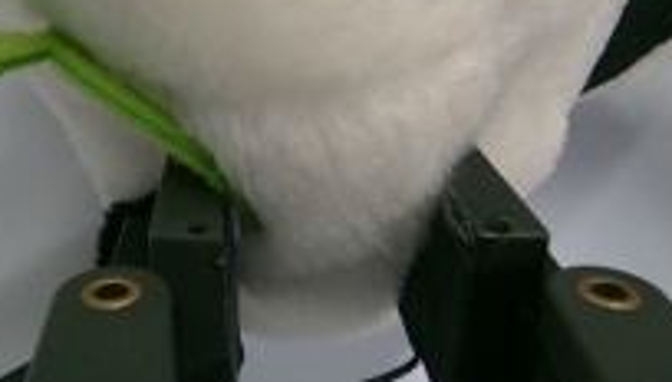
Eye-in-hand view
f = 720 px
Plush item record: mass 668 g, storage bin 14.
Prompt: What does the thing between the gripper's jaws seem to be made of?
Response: It seems to be made of soft, fluffy white plush fabric.

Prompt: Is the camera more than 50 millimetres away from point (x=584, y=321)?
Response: Yes.

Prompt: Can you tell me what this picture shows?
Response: A dark robotic gripper has its two jaws on either side of a fluffy white plush object with a green strip on it, against a pale background.

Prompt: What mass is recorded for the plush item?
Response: 668 g

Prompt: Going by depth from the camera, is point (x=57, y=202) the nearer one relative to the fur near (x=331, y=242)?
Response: No.

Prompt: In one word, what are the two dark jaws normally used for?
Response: Gripping

